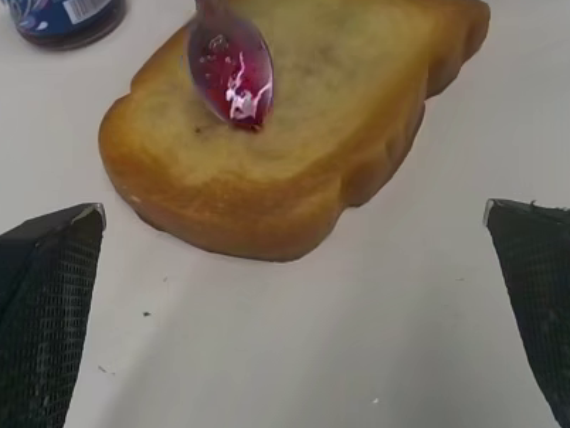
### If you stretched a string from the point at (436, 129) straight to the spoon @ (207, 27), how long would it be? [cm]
Roughly 9.4 cm

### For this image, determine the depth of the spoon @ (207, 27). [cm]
Roughly 19.0 cm

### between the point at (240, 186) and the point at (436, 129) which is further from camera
The point at (436, 129)

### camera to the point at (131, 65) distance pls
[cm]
Roughly 25.9 cm

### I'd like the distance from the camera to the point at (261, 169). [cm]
Roughly 18.4 cm

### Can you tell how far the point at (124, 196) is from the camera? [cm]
Roughly 19.9 cm

